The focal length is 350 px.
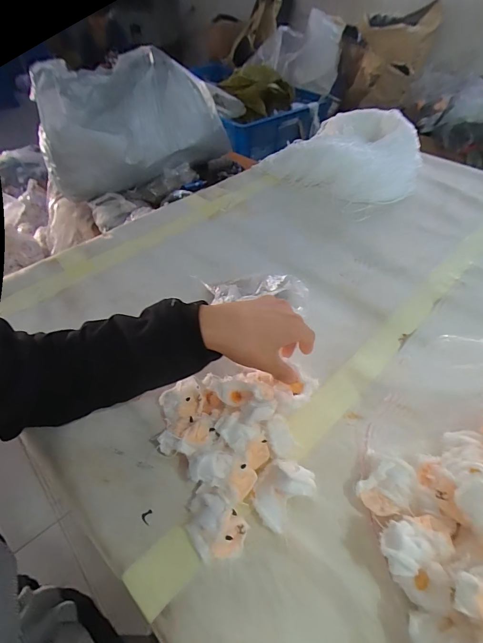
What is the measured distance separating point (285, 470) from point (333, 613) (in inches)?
4.80

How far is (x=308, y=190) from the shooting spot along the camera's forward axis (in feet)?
2.629

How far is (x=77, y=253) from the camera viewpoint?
633 millimetres

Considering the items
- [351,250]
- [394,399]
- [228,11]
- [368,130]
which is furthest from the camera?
[228,11]

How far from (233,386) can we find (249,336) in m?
0.076

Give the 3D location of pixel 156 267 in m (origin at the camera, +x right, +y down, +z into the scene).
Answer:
(-0.154, -0.099, 0.641)

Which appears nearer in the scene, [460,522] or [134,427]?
[460,522]

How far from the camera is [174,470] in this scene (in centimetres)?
38.8

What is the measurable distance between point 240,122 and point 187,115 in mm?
737

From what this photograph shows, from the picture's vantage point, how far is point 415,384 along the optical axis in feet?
1.543

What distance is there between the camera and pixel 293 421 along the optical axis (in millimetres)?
424

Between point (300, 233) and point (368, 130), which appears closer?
point (300, 233)

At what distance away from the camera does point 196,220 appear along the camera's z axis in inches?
28.09

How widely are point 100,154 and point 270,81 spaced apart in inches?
44.04

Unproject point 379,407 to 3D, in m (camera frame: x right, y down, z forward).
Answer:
(0.176, 0.110, 0.450)

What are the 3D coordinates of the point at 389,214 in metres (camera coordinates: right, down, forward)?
(0.308, -0.222, 0.733)

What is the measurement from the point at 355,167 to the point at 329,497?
0.653m

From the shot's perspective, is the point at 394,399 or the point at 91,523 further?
the point at 394,399

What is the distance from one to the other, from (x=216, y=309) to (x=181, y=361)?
0.063m

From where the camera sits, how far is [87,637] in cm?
38.4

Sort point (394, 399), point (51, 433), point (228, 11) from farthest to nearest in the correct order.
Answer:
point (228, 11) → point (394, 399) → point (51, 433)

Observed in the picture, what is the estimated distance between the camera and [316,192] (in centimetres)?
79.6

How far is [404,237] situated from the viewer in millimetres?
685
